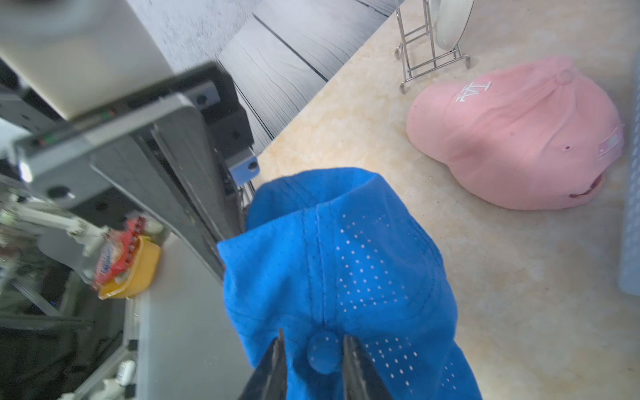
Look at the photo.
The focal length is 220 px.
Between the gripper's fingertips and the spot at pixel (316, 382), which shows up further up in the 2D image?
The gripper's fingertips
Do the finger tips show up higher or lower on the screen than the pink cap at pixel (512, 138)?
Lower
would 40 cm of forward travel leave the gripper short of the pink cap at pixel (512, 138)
No
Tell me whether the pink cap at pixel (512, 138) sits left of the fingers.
No
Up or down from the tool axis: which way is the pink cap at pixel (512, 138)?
Up
